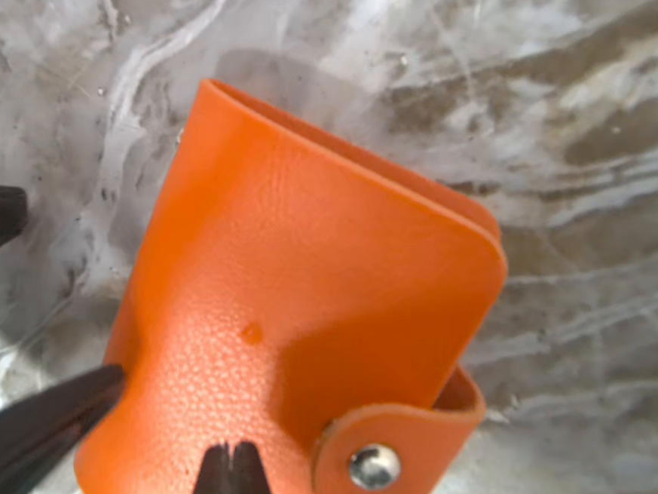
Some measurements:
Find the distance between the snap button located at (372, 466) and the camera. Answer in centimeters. Close to 10.5cm.
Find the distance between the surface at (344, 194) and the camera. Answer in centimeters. Close to 9.9cm.
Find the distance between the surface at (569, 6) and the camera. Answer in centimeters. Close to 10.2cm.
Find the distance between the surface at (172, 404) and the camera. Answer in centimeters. Close to 11.6cm.
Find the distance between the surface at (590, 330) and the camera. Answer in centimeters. Close to 11.5cm.
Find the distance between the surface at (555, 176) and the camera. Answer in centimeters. Close to 10.9cm.
